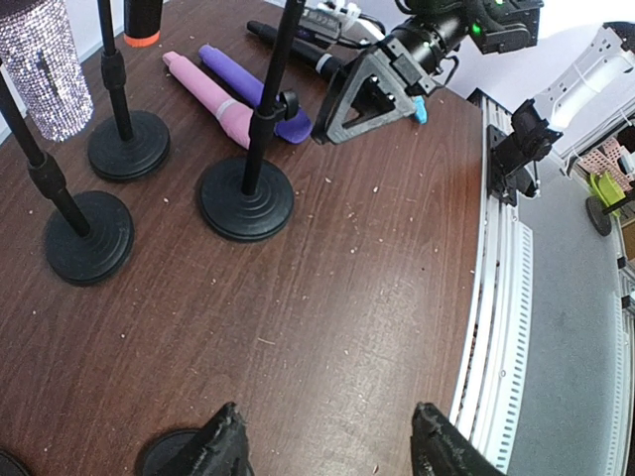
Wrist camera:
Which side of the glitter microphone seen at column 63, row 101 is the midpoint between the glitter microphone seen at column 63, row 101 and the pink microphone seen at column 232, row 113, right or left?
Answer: Right.
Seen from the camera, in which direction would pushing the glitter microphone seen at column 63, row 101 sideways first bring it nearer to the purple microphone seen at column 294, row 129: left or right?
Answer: Right.
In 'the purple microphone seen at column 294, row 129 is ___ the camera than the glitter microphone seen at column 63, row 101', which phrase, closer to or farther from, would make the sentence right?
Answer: Farther from.
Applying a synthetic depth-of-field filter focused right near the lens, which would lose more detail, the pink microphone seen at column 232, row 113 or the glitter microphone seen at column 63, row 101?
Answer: The pink microphone.
